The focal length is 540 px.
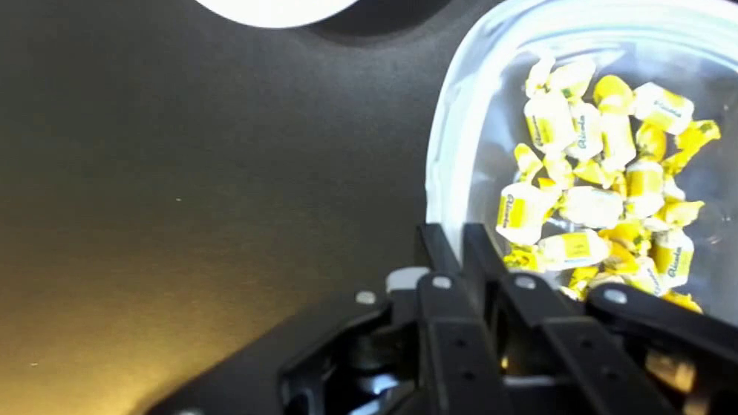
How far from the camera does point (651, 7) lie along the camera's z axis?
7.44 inches

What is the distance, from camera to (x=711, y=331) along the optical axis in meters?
0.109

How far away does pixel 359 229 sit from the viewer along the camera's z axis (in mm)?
374

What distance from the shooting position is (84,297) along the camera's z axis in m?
0.469

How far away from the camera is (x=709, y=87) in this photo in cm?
21.2

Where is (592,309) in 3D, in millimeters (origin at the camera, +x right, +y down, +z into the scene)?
(49, 23, 121)

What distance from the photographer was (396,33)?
33.5 cm

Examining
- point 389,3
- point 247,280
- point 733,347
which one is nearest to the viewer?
point 733,347

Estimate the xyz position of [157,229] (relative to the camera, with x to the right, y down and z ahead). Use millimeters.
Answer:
(-167, 18, 426)

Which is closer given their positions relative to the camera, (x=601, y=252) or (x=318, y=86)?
(x=601, y=252)

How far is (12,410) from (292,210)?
1.303 feet

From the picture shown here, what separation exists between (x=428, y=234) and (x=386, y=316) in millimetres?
48

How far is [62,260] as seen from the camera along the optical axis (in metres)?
0.465

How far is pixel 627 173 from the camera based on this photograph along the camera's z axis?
0.716 feet

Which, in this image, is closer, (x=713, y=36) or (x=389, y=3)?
(x=713, y=36)

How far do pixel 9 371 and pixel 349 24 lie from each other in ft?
1.559

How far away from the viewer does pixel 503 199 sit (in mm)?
214

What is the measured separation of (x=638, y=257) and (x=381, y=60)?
19.3cm

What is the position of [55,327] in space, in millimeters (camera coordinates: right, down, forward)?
(-286, 110, 489)

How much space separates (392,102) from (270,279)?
161 mm

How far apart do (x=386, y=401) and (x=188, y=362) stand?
1.218 feet

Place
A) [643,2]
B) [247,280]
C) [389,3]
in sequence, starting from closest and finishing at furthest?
[643,2], [389,3], [247,280]

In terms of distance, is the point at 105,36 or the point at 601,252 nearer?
the point at 601,252
